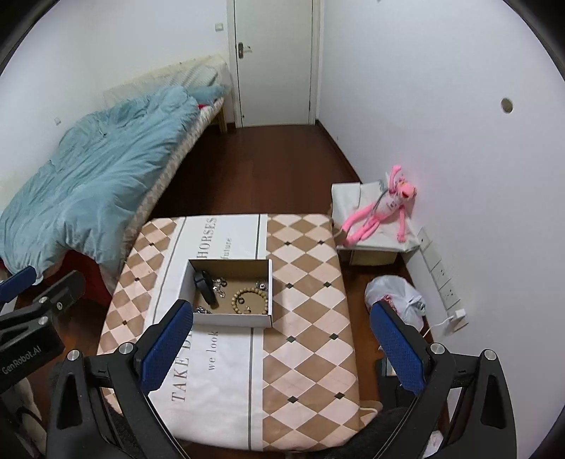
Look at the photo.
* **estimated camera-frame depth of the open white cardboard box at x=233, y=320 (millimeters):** 370
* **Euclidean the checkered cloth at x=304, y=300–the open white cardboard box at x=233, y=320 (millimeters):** 155
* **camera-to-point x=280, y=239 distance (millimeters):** 559
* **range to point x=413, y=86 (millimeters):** 619
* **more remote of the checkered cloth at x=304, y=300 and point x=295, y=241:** point x=295, y=241
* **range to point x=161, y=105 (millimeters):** 1242
